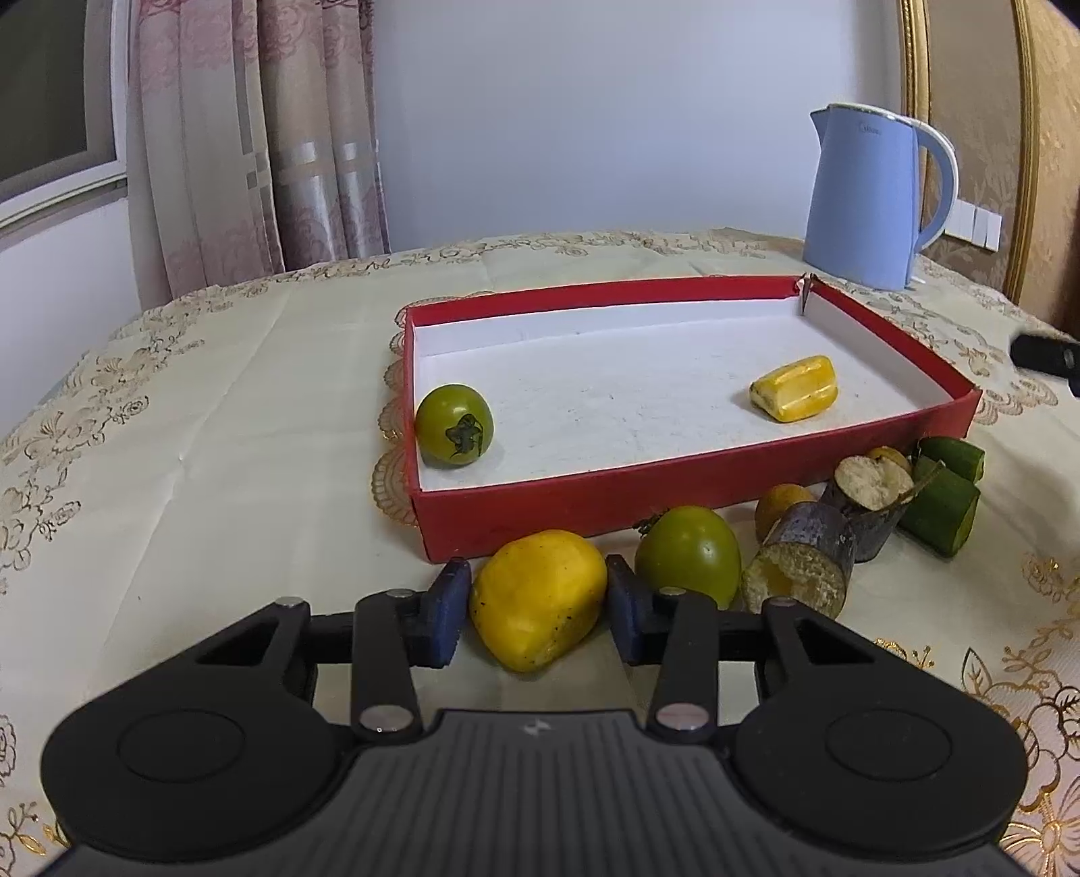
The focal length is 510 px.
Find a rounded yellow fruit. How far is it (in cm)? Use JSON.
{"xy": [538, 595], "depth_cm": 13.5}
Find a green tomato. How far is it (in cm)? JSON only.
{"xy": [455, 428], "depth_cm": 20.6}
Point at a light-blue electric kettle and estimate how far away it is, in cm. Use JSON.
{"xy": [864, 235], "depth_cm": 47.8}
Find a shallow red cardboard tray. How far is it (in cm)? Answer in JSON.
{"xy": [466, 522], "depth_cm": 17.1}
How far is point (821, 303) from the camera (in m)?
0.348
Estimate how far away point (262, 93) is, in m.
0.612
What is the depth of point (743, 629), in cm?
9.3
